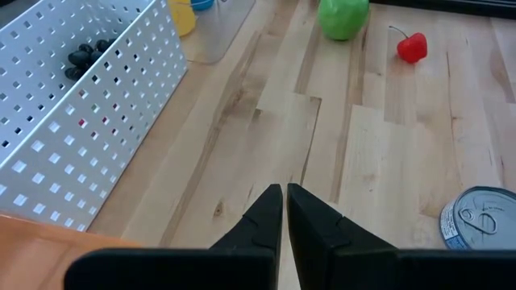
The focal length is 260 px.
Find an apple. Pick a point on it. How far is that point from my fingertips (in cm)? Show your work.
Where the fingertips would meet: at (284, 192), depth ~ 11.0 cm
Apple: at (341, 13), depth ~ 40.2 cm
Forward = object depth - fingertip depth = 40.2 - 11.0 = 29.2 cm
Right of the fingertips ~ 11.6 cm
Down from the fingertips ~ -22.7 cm
Total distance = sqrt(forward**2 + right**2 + down**2) = sqrt(29.2**2 + 11.6**2 + (-22.7)**2) = 38.8 cm
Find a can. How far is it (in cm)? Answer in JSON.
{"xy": [479, 214], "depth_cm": 25.2}
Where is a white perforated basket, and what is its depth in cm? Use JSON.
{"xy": [76, 125], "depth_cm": 23.9}
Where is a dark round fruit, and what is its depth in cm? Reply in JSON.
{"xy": [79, 56], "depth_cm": 34.0}
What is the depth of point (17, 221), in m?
0.232
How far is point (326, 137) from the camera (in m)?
0.342
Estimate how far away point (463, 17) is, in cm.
47.6
